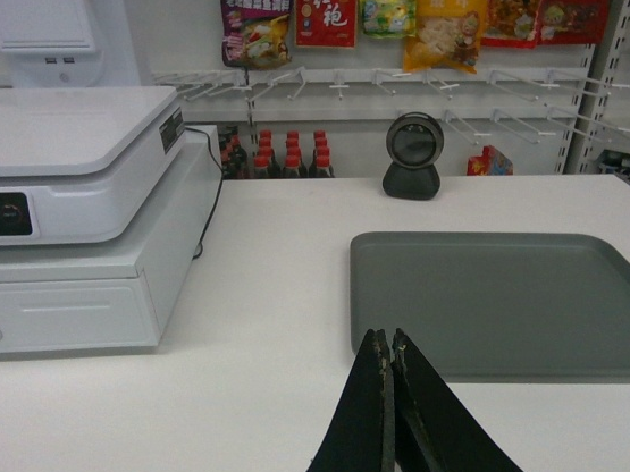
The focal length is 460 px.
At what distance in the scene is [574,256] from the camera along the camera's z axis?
0.577m

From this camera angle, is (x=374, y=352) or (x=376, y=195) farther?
(x=376, y=195)

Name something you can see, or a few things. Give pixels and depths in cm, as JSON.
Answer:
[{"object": "white register machine", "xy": [70, 205], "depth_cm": 38.4}]

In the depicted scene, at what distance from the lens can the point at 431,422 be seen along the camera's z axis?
2.77 inches

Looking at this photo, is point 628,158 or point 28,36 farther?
point 628,158

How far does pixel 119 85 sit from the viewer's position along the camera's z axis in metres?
0.673

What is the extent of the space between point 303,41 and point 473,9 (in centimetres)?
39.7

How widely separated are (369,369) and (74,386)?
0.419 m

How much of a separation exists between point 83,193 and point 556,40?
3.724 feet

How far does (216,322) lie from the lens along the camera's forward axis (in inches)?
19.38

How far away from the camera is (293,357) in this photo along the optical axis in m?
0.445

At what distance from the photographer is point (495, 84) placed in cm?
115.7

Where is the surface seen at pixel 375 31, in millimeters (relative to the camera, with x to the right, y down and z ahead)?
(141, -479, 1069)

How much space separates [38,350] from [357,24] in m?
0.936

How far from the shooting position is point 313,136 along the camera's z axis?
1.216 m

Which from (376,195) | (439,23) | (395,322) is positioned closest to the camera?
(395,322)

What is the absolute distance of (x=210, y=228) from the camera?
0.674m

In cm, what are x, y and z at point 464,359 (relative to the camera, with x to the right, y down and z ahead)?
(14.4, 11.8, 43.1)
